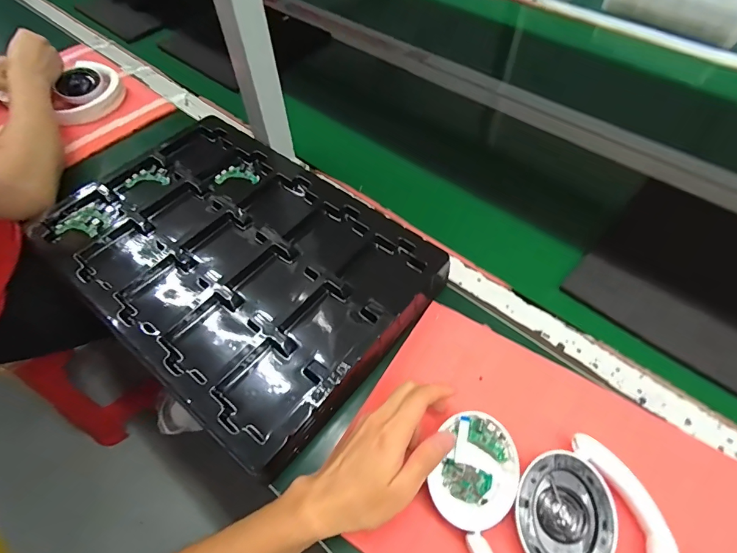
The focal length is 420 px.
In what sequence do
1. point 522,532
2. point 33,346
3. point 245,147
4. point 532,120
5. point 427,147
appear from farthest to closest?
point 427,147 → point 532,120 → point 33,346 → point 245,147 → point 522,532

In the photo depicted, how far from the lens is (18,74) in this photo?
2.192 feet

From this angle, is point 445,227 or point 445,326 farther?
point 445,227

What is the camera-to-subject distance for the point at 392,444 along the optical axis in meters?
0.351

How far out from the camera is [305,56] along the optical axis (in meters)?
1.092

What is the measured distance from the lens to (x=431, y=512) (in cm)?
36.8

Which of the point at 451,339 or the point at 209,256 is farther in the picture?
the point at 209,256

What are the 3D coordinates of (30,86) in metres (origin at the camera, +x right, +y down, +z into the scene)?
(-0.546, -0.306, 0.681)

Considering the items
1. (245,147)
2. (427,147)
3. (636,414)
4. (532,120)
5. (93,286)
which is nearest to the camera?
(636,414)

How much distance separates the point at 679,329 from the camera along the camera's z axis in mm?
502

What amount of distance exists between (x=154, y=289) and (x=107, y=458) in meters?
0.936

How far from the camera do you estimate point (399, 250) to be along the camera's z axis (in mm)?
512

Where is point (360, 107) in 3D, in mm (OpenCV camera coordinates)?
(-23, -511, 1273)

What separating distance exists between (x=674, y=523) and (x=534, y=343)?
194 millimetres

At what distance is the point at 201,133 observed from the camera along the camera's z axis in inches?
25.59

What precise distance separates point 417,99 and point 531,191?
0.451 meters

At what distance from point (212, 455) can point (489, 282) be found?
3.834 feet

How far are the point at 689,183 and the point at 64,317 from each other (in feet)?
4.953

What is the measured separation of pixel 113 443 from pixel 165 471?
188 mm

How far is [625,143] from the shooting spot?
1.200 meters

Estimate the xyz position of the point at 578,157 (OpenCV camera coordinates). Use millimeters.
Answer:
(609, -346, 1225)

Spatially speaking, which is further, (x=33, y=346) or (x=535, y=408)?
(x=33, y=346)

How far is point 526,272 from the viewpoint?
4.370 ft
